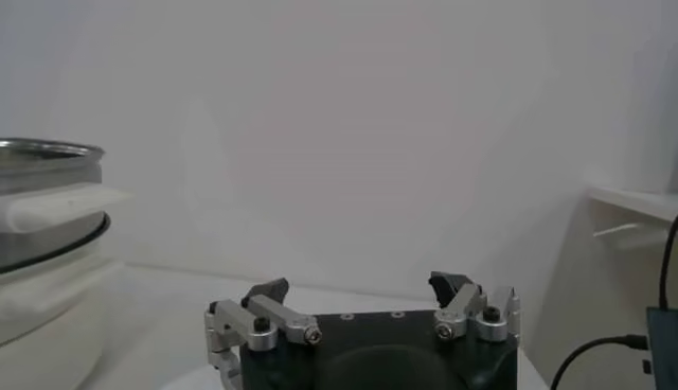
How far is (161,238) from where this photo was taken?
2.012 feet

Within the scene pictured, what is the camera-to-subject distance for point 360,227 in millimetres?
574

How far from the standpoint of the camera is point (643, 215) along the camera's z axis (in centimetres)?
43.8

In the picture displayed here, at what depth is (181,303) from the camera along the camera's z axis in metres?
0.513

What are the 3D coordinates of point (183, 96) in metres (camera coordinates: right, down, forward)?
(-0.253, -0.167, 0.556)

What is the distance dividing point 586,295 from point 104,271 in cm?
62.1

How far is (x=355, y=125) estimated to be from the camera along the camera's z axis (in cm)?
53.8

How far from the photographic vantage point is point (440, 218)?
55.7 cm

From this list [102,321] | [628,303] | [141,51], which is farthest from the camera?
[141,51]

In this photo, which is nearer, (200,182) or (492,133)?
(492,133)

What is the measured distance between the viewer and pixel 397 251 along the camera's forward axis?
576mm

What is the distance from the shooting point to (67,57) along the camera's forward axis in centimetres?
55.7

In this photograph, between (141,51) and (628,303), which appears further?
(141,51)

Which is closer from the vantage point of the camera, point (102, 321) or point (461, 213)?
point (102, 321)

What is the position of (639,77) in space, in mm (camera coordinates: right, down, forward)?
(418, -173, 485)

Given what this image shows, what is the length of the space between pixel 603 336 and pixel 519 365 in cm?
16.5

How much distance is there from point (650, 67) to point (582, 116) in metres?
0.105

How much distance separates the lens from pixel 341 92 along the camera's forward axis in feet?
1.736

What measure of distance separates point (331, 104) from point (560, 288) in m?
0.463

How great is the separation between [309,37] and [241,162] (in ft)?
0.725

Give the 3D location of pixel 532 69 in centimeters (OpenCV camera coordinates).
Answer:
(27.3, -18.9, 49.5)

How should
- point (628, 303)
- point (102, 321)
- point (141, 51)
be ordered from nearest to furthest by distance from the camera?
point (102, 321), point (628, 303), point (141, 51)

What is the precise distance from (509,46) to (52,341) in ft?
2.056
